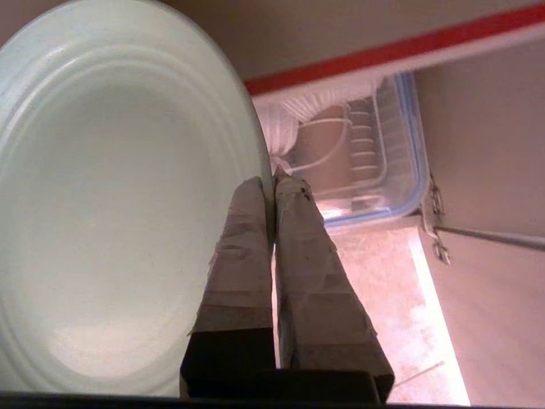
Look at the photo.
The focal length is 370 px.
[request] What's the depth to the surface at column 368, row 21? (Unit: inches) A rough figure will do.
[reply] 7 in
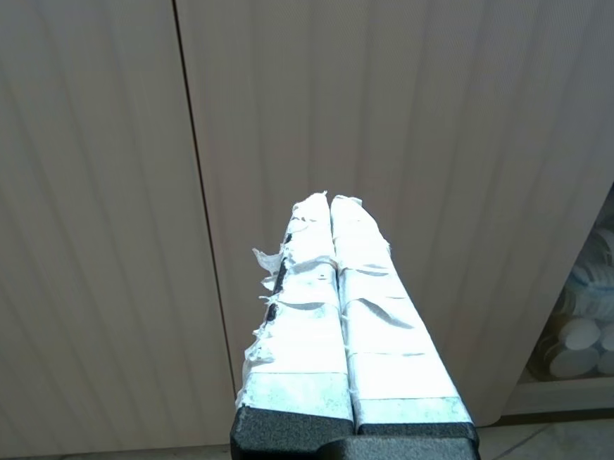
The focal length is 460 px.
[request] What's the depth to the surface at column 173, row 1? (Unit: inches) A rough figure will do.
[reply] 13 in
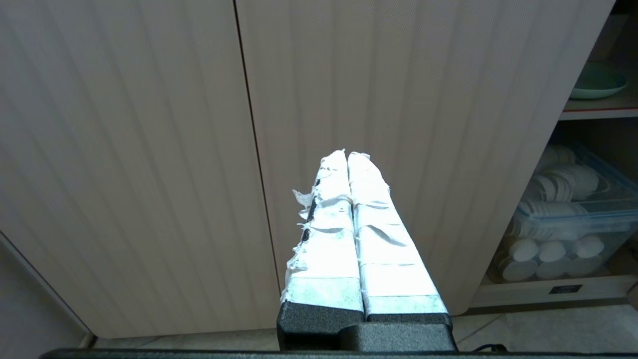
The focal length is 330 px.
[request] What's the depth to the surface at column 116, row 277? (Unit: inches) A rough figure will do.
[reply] 23 in
